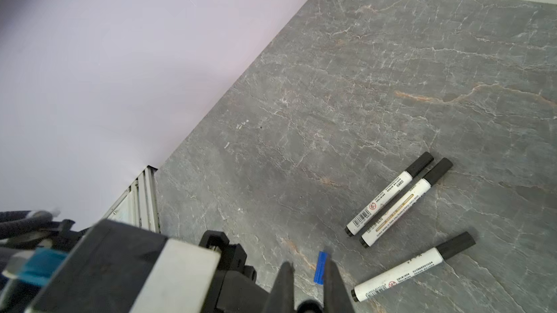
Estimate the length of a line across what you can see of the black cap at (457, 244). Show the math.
True span: about 3.4 cm
Endpoints: (440, 253), (472, 237)
Span in the image = sqrt((472 - 440)^2 + (253 - 237)^2) = 36 px
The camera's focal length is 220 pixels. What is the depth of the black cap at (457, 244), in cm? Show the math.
Depth = focal length * true span / span in the image = 220 * 3.4 / 36 = 20.8 cm
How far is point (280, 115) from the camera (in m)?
0.458
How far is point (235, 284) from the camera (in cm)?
13.9
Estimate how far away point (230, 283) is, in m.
0.140
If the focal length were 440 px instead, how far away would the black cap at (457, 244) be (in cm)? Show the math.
Depth = focal length * true span / span in the image = 440 * 3.4 / 36 = 41.6 cm
